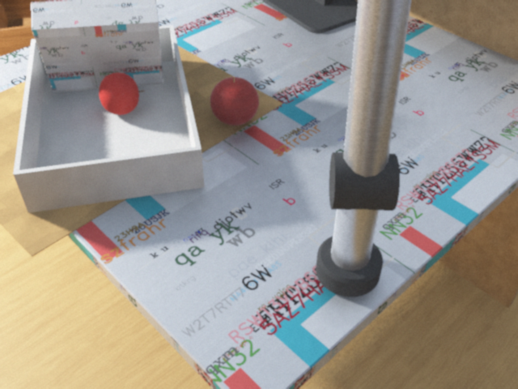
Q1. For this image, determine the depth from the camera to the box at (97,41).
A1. 37.9in.

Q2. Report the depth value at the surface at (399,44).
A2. 21.8in.

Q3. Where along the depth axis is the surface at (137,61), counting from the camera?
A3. 40.2in.

